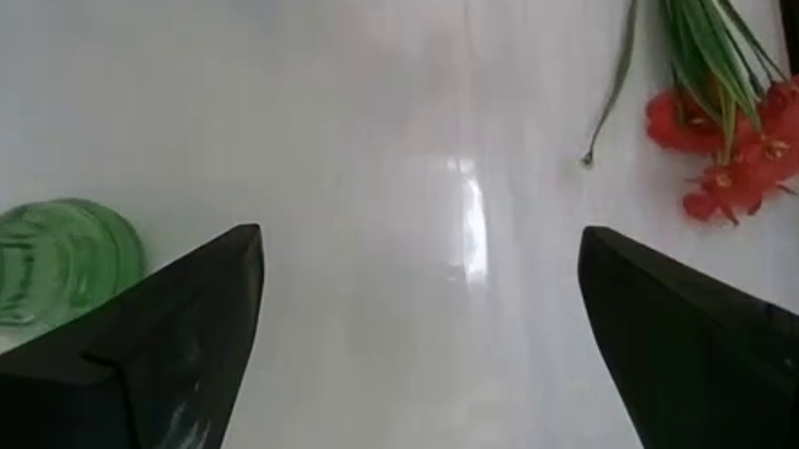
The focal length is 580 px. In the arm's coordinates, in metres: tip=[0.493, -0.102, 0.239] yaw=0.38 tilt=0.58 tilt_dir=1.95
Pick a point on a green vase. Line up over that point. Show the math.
Green vase: pixel (18, 273)
Spot straight below the gripper: (390, 278)
Offset right in the picture: about -0.154 m
Offset up in the picture: about 0.000 m
Picture right, in the arm's axes = (cos(yaw), sin(yaw)) = (cos(0.38), sin(0.38)) = (0.929, 0.371)
Picture up, in the arm's axes = (-sin(yaw), cos(yaw)) = (-0.371, 0.929)
Move = offset right * picture right + offset up * picture up = -0.154 * (0.929, 0.371) + 0.000 * (-0.371, 0.929) = (-0.143, -0.057) m
Target = tip + move = (0.493, -0.102) + (-0.143, -0.057) = (0.350, -0.159) m
Length of the move = sqrt((-0.143)^2 + (-0.057)^2) = 0.154 m
Already lined up (within 0.02 m)? 0.154 >= 0.02, so no
